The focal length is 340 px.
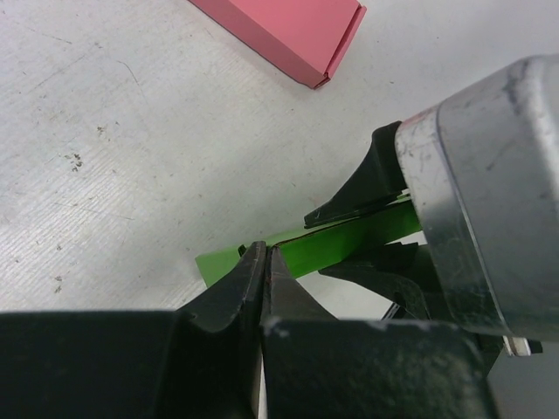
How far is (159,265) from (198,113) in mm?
115

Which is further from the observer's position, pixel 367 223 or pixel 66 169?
pixel 66 169

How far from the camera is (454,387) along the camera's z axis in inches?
1.15

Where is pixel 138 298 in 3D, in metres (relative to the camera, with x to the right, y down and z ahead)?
(-0.095, 0.058, 0.233)

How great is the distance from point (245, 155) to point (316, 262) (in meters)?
0.122

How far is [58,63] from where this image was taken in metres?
0.220

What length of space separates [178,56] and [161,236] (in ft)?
0.436

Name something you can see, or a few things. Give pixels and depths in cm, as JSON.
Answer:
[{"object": "green strip", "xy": [348, 240], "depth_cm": 18.6}]

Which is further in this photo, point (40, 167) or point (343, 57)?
point (343, 57)

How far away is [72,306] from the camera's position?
8.56 inches

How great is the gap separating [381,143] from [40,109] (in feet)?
0.691

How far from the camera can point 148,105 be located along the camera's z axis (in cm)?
24.2

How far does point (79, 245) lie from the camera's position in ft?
0.723

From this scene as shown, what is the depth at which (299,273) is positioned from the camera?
0.571 ft

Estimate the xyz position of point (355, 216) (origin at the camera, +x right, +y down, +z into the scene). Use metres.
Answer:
(0.042, 0.001, 0.185)

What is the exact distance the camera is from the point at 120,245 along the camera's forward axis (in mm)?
231

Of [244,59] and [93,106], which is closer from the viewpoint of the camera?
[93,106]

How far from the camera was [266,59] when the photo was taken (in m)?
0.279
